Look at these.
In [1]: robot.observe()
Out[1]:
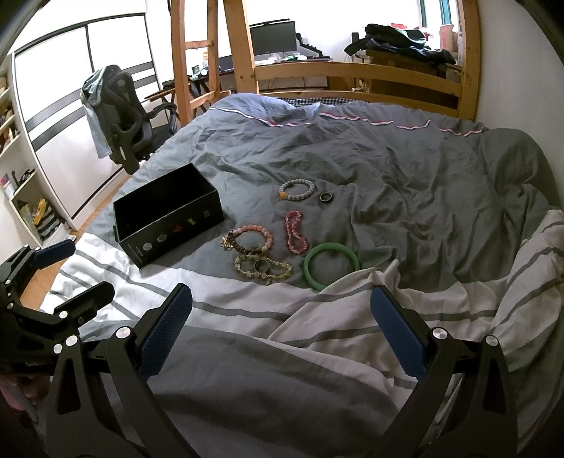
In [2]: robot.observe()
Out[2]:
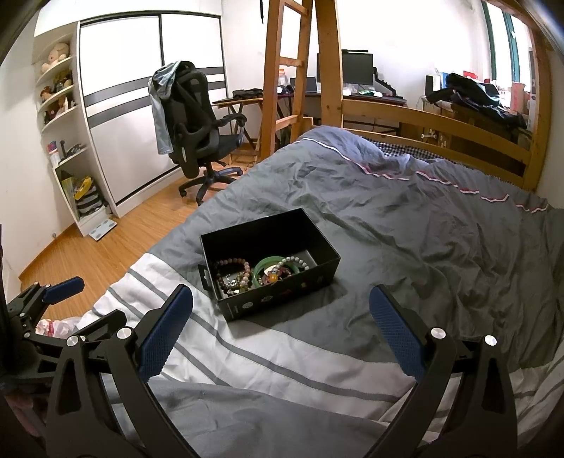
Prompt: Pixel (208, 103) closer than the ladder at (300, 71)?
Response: Nope

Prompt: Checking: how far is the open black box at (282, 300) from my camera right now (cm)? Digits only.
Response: 29.3

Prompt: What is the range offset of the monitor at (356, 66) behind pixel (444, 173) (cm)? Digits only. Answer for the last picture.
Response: 93.2

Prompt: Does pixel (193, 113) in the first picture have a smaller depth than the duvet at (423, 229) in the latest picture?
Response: Nope

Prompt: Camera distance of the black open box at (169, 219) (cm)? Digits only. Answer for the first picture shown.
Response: 28.7

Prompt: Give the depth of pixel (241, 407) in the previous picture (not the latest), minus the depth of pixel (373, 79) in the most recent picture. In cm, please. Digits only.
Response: -135.9

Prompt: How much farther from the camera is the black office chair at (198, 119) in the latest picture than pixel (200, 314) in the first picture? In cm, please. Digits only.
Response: 102.3

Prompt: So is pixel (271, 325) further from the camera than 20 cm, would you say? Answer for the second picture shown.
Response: Yep

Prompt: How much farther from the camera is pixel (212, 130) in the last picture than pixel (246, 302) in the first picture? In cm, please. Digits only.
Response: 106.7

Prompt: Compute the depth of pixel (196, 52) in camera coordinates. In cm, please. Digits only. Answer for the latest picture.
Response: 171.1

